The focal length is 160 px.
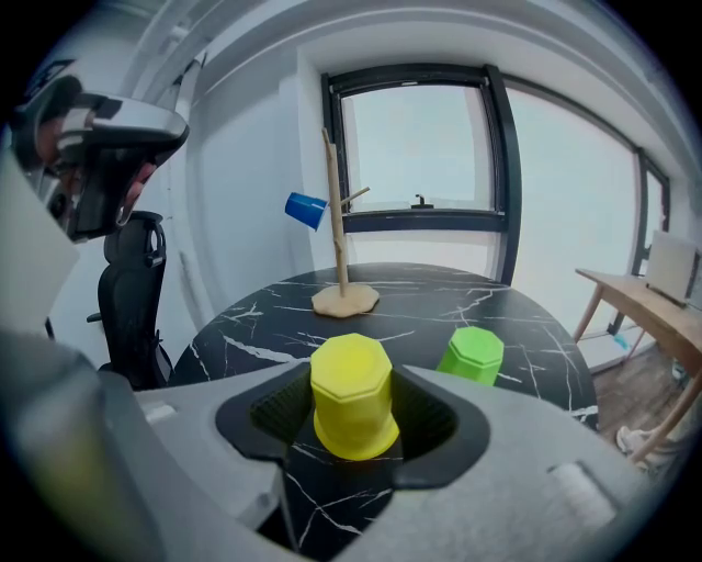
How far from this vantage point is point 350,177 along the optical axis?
2.723 ft

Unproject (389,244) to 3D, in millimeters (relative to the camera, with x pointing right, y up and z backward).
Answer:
(209, 206, -894)

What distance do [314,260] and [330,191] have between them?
39.2cm

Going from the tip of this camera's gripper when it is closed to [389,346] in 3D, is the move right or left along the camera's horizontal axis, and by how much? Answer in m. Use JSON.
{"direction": "right", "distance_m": 0.063}

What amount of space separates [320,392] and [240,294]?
1041 millimetres

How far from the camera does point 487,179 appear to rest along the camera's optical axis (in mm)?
642

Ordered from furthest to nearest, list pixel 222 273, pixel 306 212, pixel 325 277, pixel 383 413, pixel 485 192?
pixel 222 273, pixel 485 192, pixel 325 277, pixel 306 212, pixel 383 413

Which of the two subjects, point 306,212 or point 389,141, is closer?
point 306,212

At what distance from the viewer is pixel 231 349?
0.239 metres

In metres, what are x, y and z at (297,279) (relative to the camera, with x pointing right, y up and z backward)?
(-0.200, 0.007, -0.588)

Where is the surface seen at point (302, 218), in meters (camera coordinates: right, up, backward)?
(-0.101, 0.125, -0.313)

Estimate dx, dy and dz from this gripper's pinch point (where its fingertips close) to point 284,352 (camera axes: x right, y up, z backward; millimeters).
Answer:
(-98, -58, -127)

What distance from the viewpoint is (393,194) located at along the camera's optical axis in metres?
0.821

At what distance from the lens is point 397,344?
0.235 meters

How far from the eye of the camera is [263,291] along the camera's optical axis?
0.504 metres

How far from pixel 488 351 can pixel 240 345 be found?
34.3cm

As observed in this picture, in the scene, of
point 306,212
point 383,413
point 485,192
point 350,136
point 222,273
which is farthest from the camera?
point 222,273

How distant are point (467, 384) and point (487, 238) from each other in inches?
38.70

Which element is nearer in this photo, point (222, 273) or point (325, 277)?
point (325, 277)

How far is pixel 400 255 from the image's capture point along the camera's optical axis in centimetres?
90.1

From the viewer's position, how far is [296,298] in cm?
43.1

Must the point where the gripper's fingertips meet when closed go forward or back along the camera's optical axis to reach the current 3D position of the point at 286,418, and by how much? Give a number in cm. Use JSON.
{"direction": "back", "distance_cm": 3.5}

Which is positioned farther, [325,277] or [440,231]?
[440,231]

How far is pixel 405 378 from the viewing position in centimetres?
8.3

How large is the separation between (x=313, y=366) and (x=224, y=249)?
3.399ft

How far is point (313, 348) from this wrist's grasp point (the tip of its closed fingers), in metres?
0.153

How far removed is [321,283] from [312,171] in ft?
1.566
